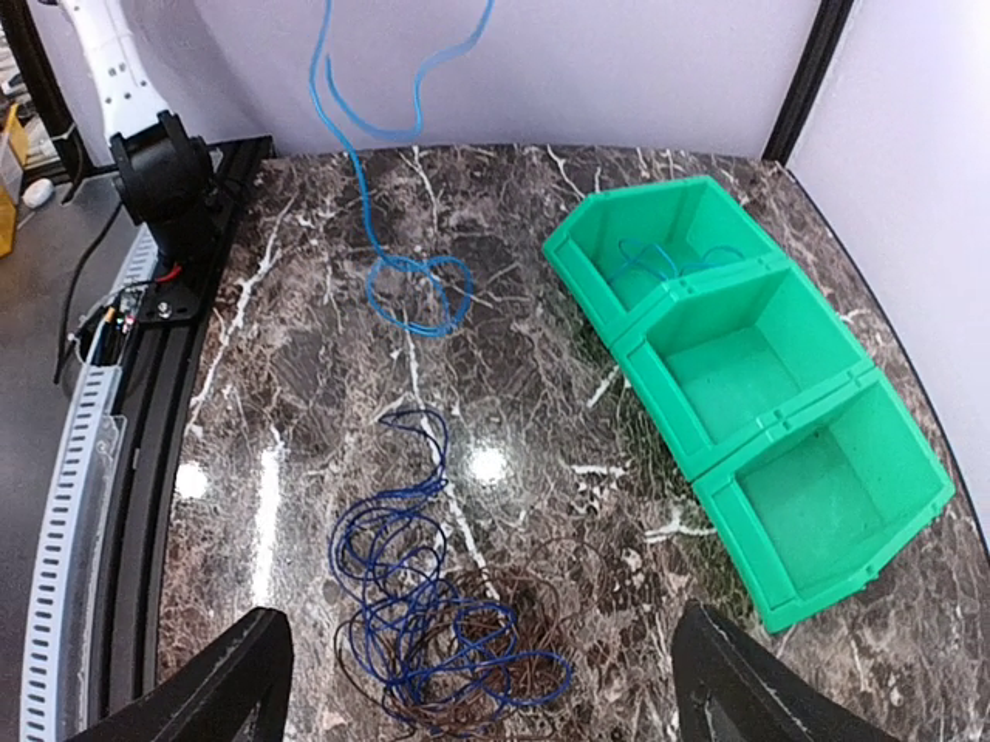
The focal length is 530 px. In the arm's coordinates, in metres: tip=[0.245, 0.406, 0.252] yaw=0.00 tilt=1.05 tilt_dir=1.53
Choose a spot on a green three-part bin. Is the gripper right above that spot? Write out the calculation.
Green three-part bin: at (809, 464)
Spot straight below the gripper: (456, 677)
Gap right in the picture ≈ 0.285 m
Gap up in the picture ≈ 0.141 m
Picture right, in the arm's axes = (cos(yaw), sin(yaw)) = (cos(0.00), sin(0.00)) = (1.000, 0.000)
Picture up, in the arm's axes = (-sin(yaw), cos(yaw)) = (0.000, 1.000)
Move = gap right * picture right + gap up * picture up = 0.285 * (1.000, 0.000) + 0.141 * (0.000, 1.000) = (0.285, 0.141) m
New position = tip + move = (0.245, 0.406) + (0.285, 0.141) = (0.530, 0.547) m
Length of the move = sqrt(0.285^2 + 0.141^2) = 0.318 m
Lined up (within 0.02 m)? 0.318 >= 0.02, so no
